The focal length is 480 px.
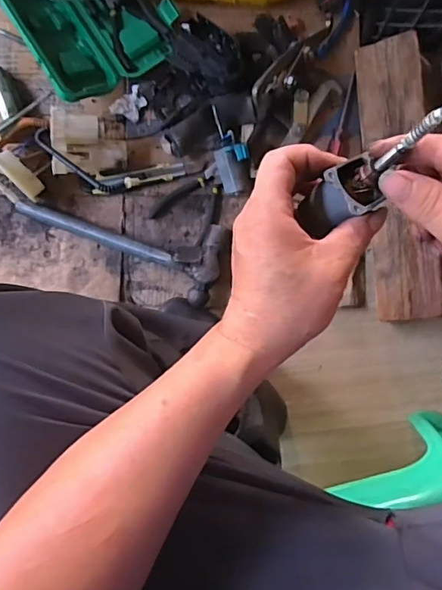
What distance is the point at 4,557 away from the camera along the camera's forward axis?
28.0cm

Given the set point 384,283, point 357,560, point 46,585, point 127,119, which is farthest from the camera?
point 127,119

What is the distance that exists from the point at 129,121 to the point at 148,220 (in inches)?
6.32

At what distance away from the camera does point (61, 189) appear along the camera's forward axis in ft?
2.465

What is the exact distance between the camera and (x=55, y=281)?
2.457ft

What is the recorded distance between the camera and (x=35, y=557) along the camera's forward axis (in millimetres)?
274

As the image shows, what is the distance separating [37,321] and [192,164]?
1.453 ft

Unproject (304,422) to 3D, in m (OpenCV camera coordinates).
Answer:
(0.125, 0.189, 0.729)

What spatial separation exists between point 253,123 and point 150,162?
0.568 feet

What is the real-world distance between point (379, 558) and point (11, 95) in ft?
2.502

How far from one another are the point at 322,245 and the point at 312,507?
21.4 cm

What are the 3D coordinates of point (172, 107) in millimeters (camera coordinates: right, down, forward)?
(-77, -293, 729)

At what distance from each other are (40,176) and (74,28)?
0.238 metres

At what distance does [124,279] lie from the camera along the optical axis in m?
0.737

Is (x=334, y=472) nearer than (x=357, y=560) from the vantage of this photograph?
No

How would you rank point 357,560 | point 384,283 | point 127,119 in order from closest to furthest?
point 357,560 → point 384,283 → point 127,119

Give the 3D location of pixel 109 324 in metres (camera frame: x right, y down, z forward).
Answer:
(-0.088, 0.023, 0.383)

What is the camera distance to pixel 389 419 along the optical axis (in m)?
0.714

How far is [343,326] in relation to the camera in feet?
2.360

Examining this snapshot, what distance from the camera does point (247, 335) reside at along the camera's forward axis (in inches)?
11.16

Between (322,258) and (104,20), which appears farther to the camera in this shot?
(104,20)

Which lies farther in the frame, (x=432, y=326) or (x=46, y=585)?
(x=432, y=326)

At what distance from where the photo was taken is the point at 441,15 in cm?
61.1
